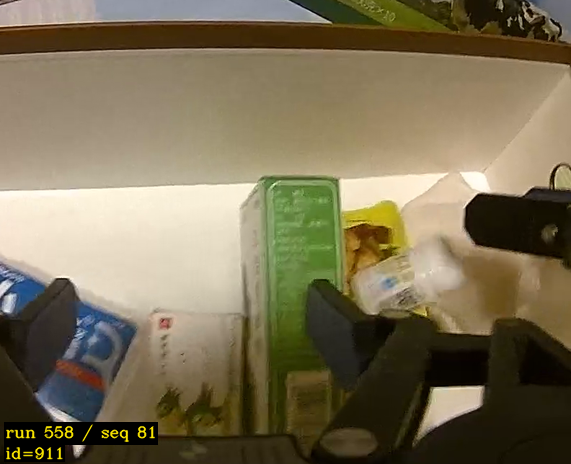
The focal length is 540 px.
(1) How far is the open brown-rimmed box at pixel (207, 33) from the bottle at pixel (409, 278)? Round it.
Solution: about 5 inches
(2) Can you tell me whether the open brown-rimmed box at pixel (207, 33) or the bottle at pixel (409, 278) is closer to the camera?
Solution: the open brown-rimmed box
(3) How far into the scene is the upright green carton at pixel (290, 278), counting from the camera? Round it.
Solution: about 8 inches
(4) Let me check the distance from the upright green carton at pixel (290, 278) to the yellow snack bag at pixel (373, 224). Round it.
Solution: about 4 inches
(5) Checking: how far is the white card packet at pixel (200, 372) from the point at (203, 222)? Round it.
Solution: about 3 inches
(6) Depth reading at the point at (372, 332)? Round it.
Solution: about 4 inches
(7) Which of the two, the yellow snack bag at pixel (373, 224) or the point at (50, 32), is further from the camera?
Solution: the yellow snack bag at pixel (373, 224)
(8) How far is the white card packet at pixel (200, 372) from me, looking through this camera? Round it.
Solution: about 9 inches
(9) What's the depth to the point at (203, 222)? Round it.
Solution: about 11 inches
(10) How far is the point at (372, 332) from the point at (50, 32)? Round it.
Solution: about 6 inches
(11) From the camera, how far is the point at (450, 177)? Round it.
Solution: about 12 inches
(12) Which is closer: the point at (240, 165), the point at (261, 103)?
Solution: the point at (261, 103)
